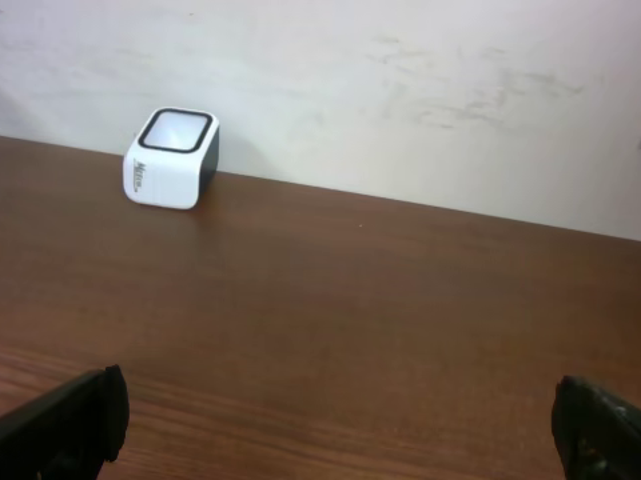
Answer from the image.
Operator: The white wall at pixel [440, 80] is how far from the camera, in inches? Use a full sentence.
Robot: In camera coordinates, the white wall at pixel [440, 80] has a depth of 21.7 inches.
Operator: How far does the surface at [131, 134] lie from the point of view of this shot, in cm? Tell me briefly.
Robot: The depth of the surface at [131, 134] is 64.6 centimeters.
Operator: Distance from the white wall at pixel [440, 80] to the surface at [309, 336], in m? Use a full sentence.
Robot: The straight-line distance between the surface at [309, 336] and the white wall at pixel [440, 80] is 0.378 meters.
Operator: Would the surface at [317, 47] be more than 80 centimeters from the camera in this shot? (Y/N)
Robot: N
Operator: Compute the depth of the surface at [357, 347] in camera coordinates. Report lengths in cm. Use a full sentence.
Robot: Along the camera's viewing axis, the surface at [357, 347] is 35.9 centimeters out.
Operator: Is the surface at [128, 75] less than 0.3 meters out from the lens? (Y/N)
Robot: N
